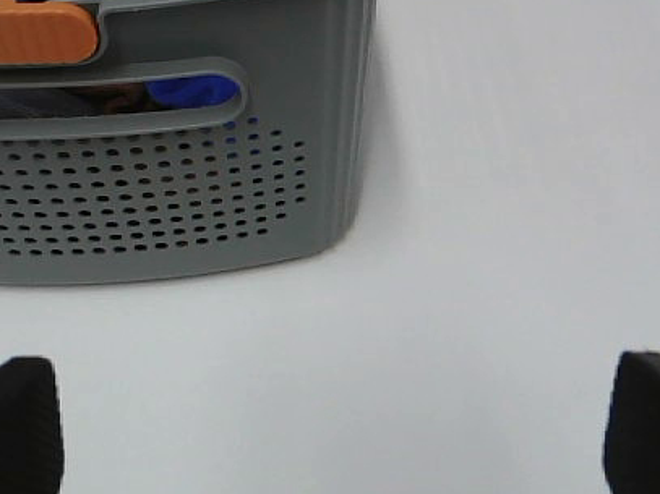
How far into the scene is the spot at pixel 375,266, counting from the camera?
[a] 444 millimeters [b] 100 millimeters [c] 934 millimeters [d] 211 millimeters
a
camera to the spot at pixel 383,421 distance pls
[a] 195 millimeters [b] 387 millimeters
b
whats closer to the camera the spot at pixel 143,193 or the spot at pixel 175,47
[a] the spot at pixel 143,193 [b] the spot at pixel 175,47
b
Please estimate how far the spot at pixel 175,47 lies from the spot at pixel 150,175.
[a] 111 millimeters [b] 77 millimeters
b
